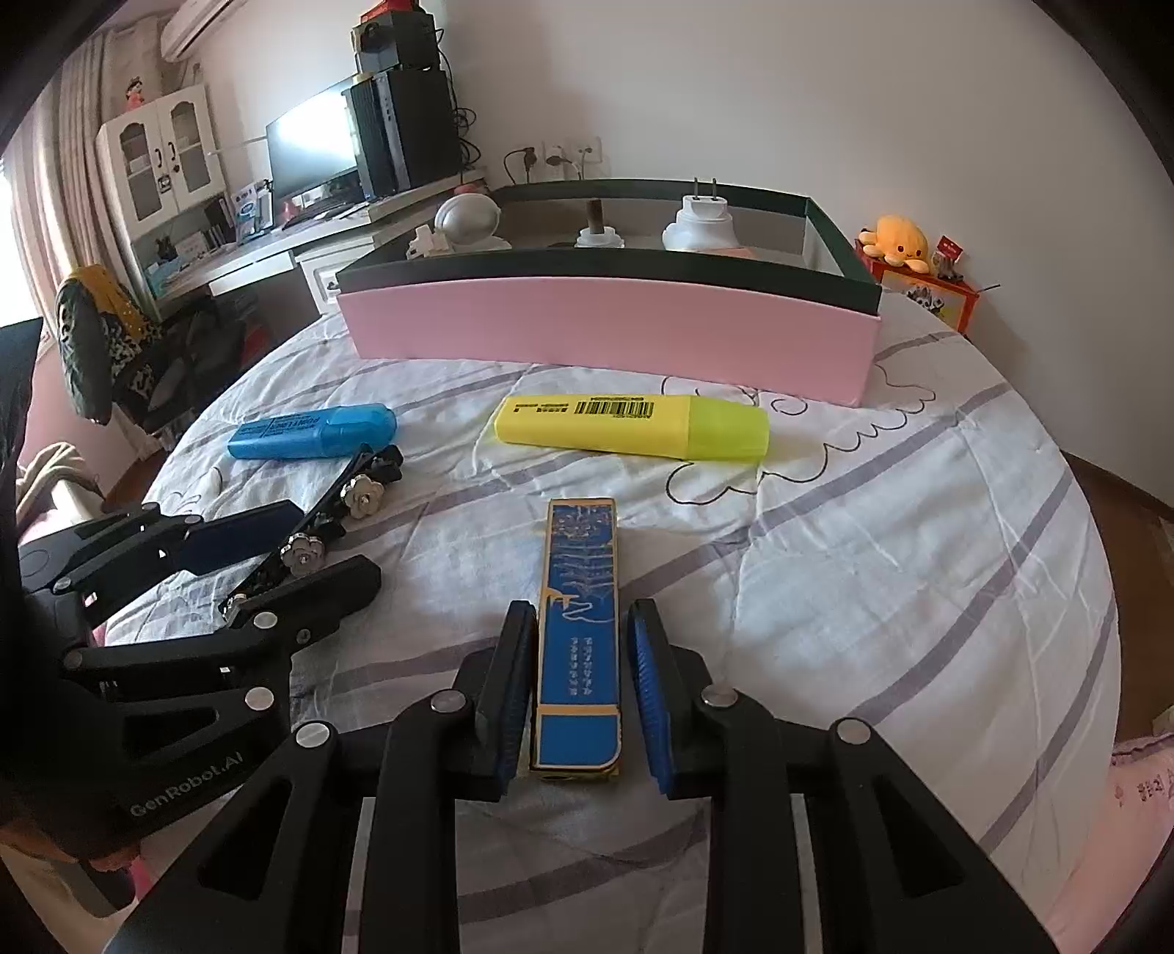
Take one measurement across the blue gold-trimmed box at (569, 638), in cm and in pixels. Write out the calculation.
True span ≈ 1.8 cm
Edge pixels: (539, 638), (618, 638)
Apparent span = 618 - 539 = 79 px
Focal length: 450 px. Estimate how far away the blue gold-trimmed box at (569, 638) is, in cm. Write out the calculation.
Distance from the camera = focal length · true span / apparent span = 450 · 1.8 / 79 = 10.3 cm
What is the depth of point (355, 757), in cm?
6.3
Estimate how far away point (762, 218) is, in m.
0.304
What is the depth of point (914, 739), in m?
0.080
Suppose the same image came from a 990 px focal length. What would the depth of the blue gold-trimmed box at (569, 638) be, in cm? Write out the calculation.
Distance from the camera = focal length · true span / apparent span = 990 · 1.8 / 79 = 22.6 cm
